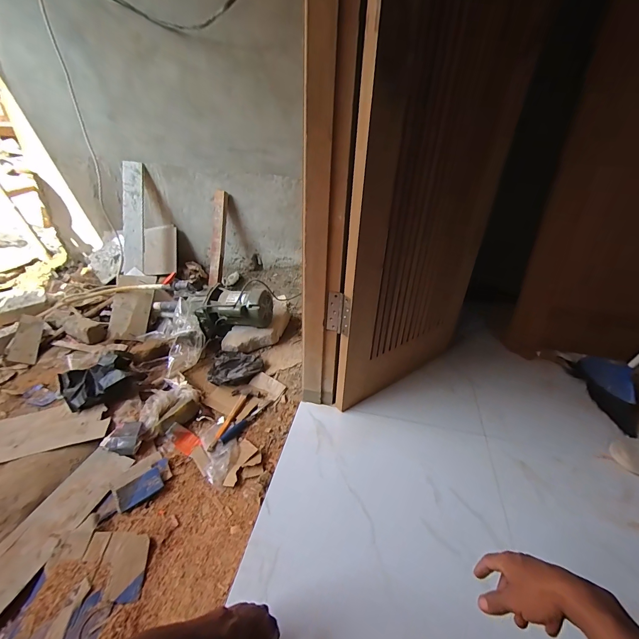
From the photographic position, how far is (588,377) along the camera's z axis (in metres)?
1.211

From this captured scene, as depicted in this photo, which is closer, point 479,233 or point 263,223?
point 479,233

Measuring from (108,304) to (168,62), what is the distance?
109.8 centimetres

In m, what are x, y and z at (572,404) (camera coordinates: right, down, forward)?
(0.918, 0.308, 1.166)

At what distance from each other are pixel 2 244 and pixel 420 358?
2.349m

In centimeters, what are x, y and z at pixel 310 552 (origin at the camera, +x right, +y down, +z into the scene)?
(-2.1, 51.7, 71.1)

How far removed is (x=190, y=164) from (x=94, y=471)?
4.403 ft

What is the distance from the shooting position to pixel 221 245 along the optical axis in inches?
64.14

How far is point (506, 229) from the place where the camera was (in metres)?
1.327

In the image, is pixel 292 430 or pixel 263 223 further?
pixel 263 223

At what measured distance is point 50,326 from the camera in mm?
1405

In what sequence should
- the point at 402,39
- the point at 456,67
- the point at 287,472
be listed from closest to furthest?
the point at 402,39 < the point at 456,67 < the point at 287,472

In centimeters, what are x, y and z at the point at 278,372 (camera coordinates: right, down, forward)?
(-15.7, 20.3, 122.4)

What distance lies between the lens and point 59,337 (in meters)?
1.424

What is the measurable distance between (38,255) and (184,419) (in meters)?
1.663

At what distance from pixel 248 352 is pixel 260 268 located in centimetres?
69.4

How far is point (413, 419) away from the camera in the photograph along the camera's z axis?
3.313 feet

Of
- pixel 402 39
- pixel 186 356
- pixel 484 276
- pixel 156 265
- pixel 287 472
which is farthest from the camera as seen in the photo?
pixel 156 265

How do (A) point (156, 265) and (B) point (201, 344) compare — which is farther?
(A) point (156, 265)

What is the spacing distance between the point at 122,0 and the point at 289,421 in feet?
5.560

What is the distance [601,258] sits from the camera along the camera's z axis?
1173mm

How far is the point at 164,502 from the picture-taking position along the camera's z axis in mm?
829

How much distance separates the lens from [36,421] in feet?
3.216
